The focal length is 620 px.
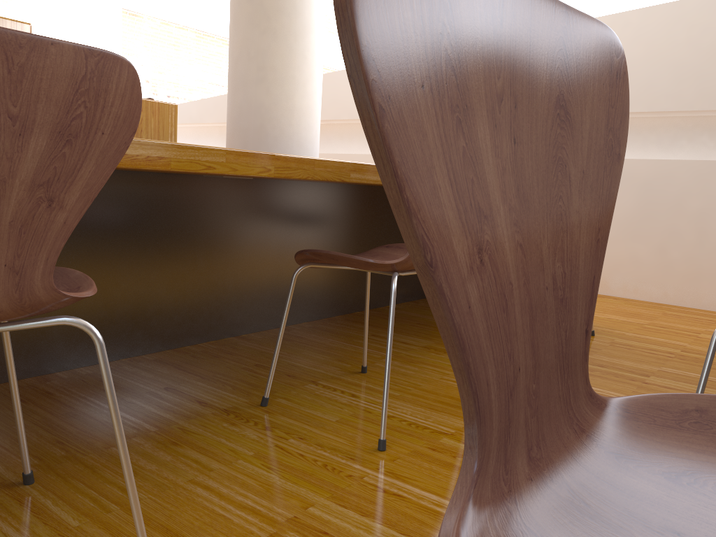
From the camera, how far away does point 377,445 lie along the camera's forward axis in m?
1.33

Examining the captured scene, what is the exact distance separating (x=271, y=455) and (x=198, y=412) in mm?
294

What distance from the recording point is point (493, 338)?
34 centimetres

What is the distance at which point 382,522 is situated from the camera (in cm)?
103

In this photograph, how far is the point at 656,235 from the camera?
3.45 meters

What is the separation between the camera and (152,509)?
103 centimetres

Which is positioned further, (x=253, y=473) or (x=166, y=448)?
(x=166, y=448)

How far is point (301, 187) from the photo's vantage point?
2359mm

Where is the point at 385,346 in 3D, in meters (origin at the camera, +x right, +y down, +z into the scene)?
(0.10, 0.27, 2.17)

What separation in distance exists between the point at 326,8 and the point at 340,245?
3.07m

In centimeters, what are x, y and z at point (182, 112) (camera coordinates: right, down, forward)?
(-169, -150, 596)

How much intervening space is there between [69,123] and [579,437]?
0.63m

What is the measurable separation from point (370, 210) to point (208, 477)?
5.67 feet

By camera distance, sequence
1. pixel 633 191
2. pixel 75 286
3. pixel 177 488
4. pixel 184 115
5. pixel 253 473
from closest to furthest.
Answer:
pixel 75 286 < pixel 177 488 < pixel 253 473 < pixel 633 191 < pixel 184 115

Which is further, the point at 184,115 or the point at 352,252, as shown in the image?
the point at 184,115

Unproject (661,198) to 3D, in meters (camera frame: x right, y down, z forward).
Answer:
(1.68, -0.38, 3.42)

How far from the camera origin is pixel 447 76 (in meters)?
0.31

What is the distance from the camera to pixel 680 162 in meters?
3.35

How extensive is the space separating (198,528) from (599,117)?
85cm

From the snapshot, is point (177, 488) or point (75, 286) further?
point (177, 488)

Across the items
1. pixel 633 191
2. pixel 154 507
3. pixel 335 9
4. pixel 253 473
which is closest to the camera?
pixel 335 9

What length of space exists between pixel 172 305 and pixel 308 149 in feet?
3.57

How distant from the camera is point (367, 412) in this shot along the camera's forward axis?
1529mm
